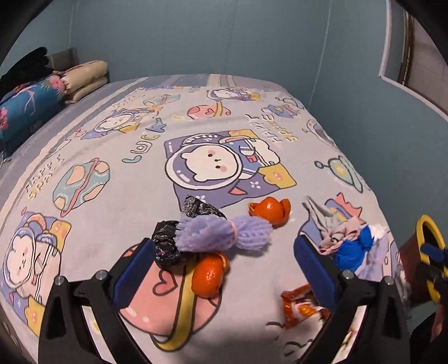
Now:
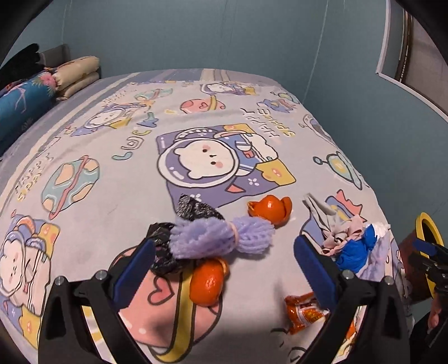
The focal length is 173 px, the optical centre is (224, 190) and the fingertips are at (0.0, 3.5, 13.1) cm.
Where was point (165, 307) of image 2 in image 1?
[168, 297]
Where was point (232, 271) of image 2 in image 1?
[232, 266]
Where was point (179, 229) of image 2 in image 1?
[183, 225]
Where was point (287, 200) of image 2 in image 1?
[286, 202]
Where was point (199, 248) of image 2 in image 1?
[200, 242]
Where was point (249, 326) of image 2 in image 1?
[246, 320]
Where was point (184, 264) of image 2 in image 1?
[187, 257]
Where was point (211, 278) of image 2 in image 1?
[211, 270]
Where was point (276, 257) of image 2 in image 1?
[274, 256]
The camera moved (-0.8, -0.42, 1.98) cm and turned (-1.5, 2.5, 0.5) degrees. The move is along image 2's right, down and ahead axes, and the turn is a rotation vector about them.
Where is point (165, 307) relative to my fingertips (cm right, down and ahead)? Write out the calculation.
Match in image 1: (168, 297)
Lens distortion: too large to triangulate
Depth: about 15.6 cm
Right of the camera: about -6.7 cm
Down from the camera: about 13.4 cm
From the fingertips = (right, down, depth) - fingertips = (-6.7, 13.4, 15.6) - (0.0, 3.5, 13.1) = (-6.7, 9.9, 2.5) cm
Between the fingers? no
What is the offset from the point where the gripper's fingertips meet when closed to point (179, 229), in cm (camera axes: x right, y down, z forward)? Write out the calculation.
Match in image 1: (183, 225)
Lens distortion: small
Without the rotation = (183, 225) rotated by (1.5, -2.5, -0.5) degrees = (175, 221)
Disparity in y = 221 - 229 = -8 px, too small to triangulate
Depth: about 15.5 cm
Right of the camera: about -4.2 cm
Down from the camera: about 3.7 cm
From the fingertips = (right, down, depth) - fingertips = (-4.2, 3.7, 15.5) - (0.0, 3.5, 13.1) = (-4.2, 0.2, 2.4) cm
Between the fingers? no
